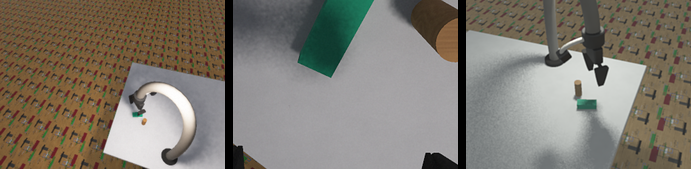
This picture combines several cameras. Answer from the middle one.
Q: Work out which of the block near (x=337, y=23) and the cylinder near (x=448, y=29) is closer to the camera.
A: the cylinder
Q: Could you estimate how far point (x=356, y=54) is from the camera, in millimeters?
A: about 258 mm
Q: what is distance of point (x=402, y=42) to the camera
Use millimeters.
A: about 256 mm
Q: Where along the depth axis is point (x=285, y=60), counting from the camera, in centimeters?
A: about 25.6 cm
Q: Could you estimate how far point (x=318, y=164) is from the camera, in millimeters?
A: about 303 mm
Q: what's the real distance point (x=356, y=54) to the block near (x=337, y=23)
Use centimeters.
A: about 4.2 cm
